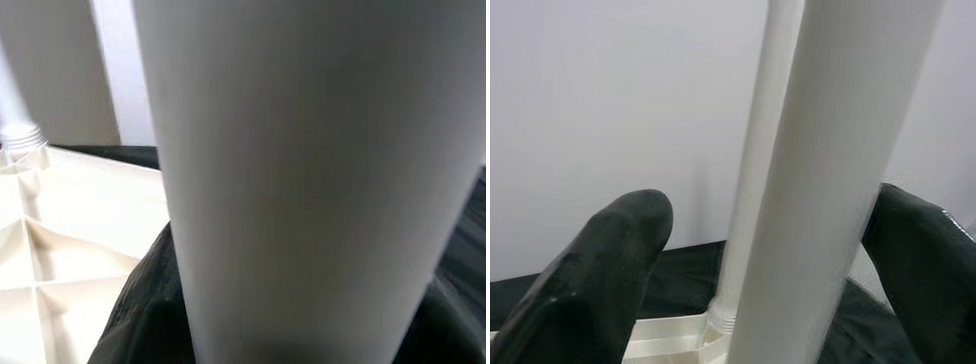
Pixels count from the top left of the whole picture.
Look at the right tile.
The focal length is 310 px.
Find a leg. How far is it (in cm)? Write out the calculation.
Pixel: (832, 190)
Opposite edges: (771, 159), (876, 195)
Apparent size = sqrt((876 - 771)^2 + (195 - 159)^2) = 111 px
Physical size: about 2.8 cm
Distance from the camera = focal length * physical size / apparent size = 310 * 2.8 / 111 = 7.8 cm
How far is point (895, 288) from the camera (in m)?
0.073
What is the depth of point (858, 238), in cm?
8.2
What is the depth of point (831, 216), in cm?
7.5
